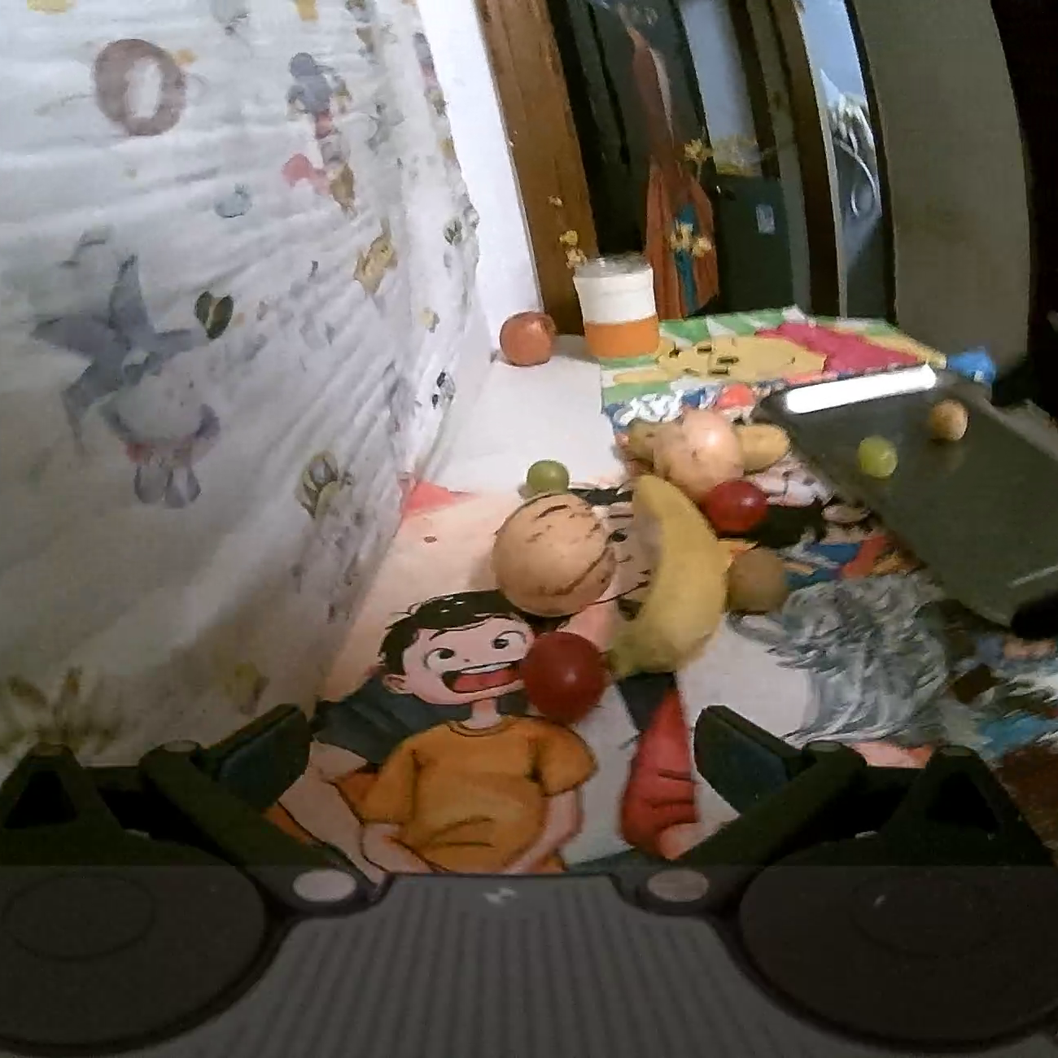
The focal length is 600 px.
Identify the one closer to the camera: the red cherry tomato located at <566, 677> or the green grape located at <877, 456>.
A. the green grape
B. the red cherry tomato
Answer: B. the red cherry tomato
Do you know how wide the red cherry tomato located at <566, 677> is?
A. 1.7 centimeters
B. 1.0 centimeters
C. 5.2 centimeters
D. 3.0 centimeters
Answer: D. 3.0 centimeters
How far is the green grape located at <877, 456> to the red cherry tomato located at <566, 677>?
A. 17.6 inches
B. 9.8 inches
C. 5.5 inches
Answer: B. 9.8 inches
